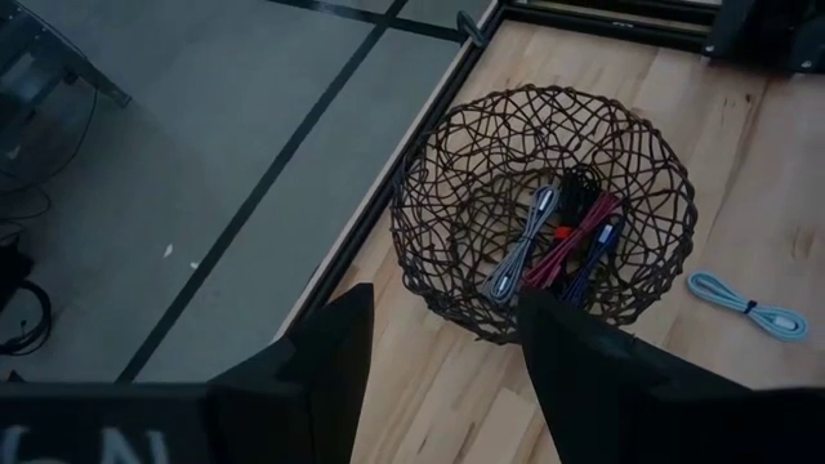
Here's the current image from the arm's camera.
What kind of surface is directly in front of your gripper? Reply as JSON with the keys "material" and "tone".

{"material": "wood", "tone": "light"}

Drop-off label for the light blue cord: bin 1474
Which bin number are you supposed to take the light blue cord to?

The light blue cord should go to bin 1474.

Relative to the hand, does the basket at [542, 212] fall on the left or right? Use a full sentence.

Relative to the end effector, the basket at [542, 212] falls on the right.

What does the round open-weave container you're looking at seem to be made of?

Dark woven wicker or wire

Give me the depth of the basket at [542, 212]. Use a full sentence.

Relative to the camera, the basket at [542, 212] sits at a depth of 518 mm.

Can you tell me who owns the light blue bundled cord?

I can't tell who owns it from what I see.

